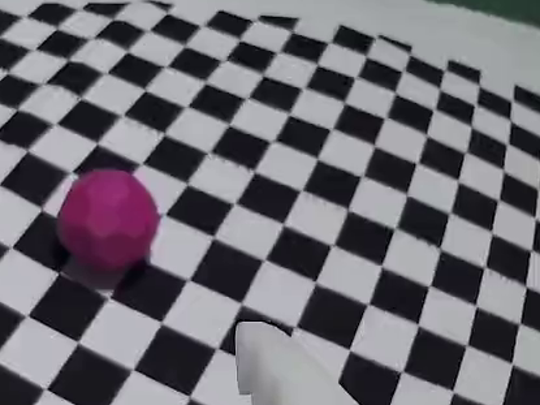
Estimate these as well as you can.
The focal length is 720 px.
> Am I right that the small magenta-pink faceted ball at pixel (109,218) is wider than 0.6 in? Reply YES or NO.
YES
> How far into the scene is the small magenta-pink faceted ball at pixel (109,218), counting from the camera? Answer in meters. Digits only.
0.223
